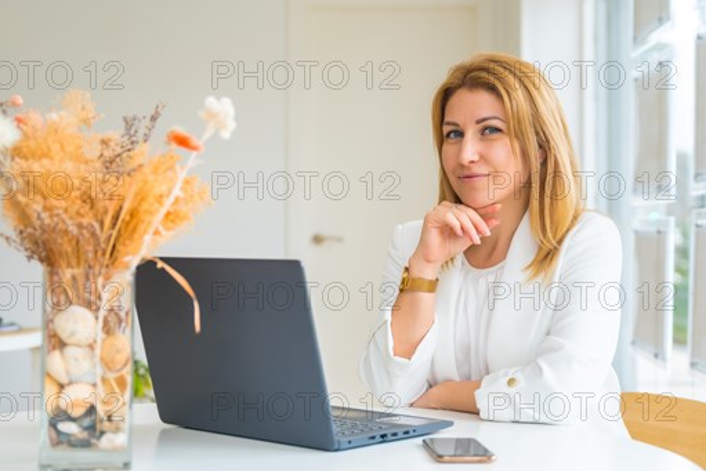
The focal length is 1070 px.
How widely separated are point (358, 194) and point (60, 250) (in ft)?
12.9

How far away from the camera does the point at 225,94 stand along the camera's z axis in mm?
5036

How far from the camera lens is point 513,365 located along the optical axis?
1.81m

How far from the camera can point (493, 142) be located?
197 centimetres

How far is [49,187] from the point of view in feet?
3.73

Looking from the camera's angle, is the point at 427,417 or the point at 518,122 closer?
the point at 427,417

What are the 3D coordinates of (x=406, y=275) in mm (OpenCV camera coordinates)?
(96, 71, 1900)

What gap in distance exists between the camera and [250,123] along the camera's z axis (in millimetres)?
4996

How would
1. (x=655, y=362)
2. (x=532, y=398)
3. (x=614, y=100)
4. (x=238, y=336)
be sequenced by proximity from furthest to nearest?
1. (x=614, y=100)
2. (x=655, y=362)
3. (x=532, y=398)
4. (x=238, y=336)

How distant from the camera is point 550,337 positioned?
5.72 feet

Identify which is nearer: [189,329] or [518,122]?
[189,329]

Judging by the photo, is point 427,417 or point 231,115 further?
point 427,417

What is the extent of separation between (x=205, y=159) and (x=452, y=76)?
3084mm

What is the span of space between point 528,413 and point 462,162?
54 centimetres

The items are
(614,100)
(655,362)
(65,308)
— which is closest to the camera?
(65,308)

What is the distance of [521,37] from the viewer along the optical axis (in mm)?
4320

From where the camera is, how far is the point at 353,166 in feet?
16.6

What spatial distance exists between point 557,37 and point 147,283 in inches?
125

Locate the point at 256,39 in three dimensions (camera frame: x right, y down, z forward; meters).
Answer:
(-0.45, -0.92, 5.00)

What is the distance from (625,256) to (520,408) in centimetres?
243

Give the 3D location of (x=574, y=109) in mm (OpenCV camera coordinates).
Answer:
(882, -502, 4273)

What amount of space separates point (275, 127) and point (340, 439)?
3.79 meters

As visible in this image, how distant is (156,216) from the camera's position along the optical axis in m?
1.18
